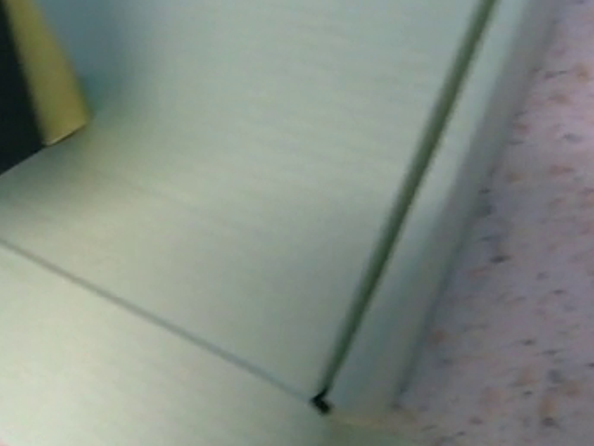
Checking: how far is the surface at 456,54 from my camera right now? Answer: 130 mm
The surface at 389,184 is how far from the camera? Answer: 127 mm
Guess how far the surface at 567,332 is from the lens. Answer: 144 mm
Give me the range from the camera to the surface at 168,222. Answer: 140 mm
